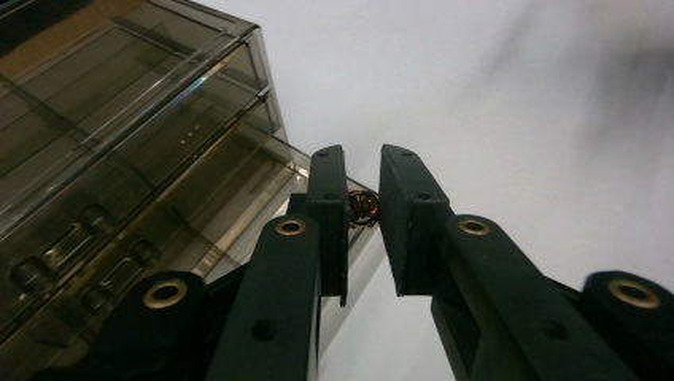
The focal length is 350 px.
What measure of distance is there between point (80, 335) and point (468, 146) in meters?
0.249

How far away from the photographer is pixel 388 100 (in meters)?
0.275

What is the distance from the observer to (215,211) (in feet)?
0.730

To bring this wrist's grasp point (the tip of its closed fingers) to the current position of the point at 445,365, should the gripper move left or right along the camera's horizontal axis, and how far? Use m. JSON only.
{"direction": "right", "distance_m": 0.046}

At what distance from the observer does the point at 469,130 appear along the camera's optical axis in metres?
0.255

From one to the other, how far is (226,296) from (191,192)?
0.116 metres

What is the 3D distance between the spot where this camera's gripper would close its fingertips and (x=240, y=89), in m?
0.096

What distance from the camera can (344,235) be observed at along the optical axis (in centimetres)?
8.4

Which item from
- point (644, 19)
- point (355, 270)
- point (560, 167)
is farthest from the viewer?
point (644, 19)

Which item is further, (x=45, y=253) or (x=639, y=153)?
(x=639, y=153)

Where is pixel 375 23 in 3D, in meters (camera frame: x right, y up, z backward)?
(0.037, 0.161, -0.329)

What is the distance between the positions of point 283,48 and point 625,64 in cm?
29.1

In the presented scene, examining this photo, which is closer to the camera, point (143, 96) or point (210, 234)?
point (143, 96)

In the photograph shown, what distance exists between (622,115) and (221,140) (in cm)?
28.5

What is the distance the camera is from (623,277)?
6.3 cm

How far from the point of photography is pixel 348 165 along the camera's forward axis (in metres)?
0.243

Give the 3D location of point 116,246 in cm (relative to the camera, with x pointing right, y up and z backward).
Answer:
(-9.5, -2.4, -14.8)

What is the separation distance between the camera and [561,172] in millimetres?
232

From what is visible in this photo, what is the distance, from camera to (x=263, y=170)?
239 mm

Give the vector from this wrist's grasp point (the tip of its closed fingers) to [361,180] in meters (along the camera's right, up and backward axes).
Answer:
(0.007, 0.009, -0.125)

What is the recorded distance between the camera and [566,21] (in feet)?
1.040

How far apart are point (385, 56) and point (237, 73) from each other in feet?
0.586

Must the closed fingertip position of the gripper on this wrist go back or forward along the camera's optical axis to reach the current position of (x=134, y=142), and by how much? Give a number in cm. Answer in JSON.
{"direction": "forward", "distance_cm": 2.1}

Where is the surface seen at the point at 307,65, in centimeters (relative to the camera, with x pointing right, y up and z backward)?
(-2.6, 10.9, -30.1)

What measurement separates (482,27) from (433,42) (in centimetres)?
5.1

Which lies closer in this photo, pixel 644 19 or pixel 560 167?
pixel 560 167

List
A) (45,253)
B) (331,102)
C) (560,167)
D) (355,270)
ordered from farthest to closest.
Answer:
(331,102), (560,167), (355,270), (45,253)
